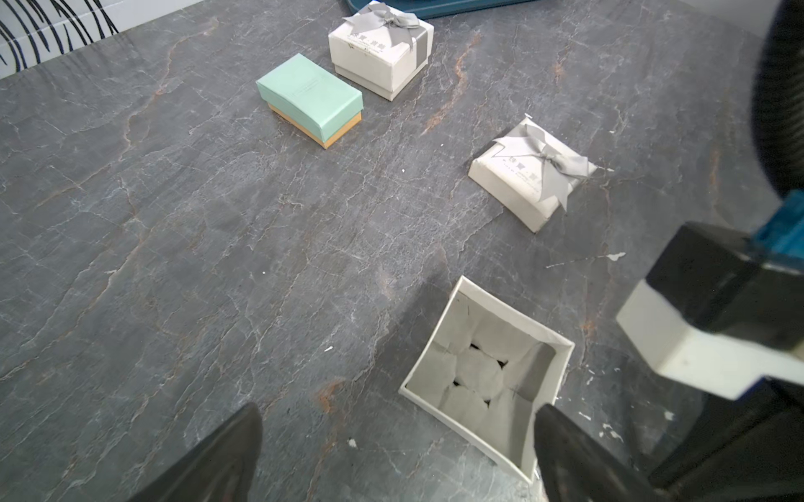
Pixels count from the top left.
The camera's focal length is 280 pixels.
1. Which one, up or down in the camera frame, makes the tool point straight at the white bow box at (380, 47)?
up
2. Where is the mint box at (310, 97) relative to my fingertips, in my own frame?
left: 75 millimeters, up: 90 millimeters, forward: 206 millimeters
3. Is the white bow box at (380, 47) on the gripper's right or left side?
left
